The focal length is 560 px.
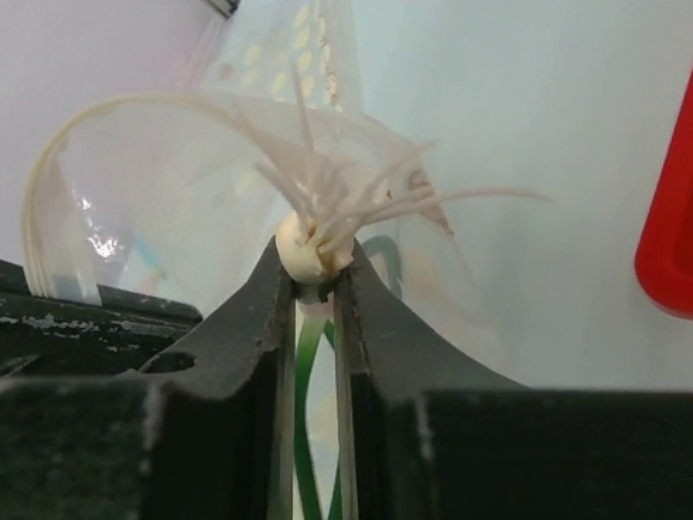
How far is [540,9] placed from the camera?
48.3cm

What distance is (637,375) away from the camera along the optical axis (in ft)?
1.01

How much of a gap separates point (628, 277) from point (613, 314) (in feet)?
0.08

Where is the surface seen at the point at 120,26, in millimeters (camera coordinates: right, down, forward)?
(-306, -319, 741)

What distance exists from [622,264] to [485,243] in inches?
3.76

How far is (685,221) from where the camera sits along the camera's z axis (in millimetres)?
244

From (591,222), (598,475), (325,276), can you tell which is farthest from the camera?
(591,222)

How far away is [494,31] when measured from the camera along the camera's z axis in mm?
510

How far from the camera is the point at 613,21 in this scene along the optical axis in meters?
0.43

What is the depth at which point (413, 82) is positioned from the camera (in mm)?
553

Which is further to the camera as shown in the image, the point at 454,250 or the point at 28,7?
the point at 28,7

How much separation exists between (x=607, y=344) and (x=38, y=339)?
0.29 meters

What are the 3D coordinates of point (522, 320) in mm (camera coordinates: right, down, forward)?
(111, 36, 365)

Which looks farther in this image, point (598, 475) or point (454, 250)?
point (454, 250)

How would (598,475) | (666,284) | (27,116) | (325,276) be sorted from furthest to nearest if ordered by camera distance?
(27,116), (666,284), (325,276), (598,475)

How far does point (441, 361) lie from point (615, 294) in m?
0.29

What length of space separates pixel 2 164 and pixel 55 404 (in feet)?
2.36

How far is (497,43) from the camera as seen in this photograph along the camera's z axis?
0.50 m

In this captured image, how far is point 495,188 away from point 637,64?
124mm

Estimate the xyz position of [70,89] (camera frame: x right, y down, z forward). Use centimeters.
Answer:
(-35.0, -21.8, 69.0)

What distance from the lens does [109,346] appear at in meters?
0.13

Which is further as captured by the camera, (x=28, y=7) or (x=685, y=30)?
(x=28, y=7)

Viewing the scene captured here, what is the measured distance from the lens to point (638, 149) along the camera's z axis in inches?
14.45
